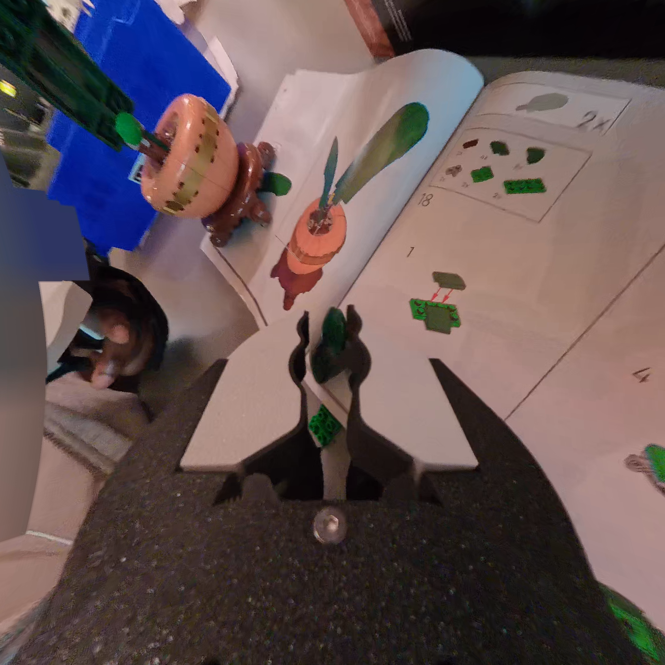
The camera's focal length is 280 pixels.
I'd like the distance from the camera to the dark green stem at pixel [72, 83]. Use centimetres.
About 14.0 cm from the camera.
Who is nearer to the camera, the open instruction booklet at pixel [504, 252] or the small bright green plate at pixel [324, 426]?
The open instruction booklet sits closer.
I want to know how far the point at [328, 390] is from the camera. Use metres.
0.157 m or so.
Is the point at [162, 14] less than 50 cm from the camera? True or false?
True
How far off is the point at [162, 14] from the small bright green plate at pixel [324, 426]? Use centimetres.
Approximately 37.1 cm.
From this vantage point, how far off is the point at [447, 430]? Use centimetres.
It's roughly 7.1 cm from the lens.
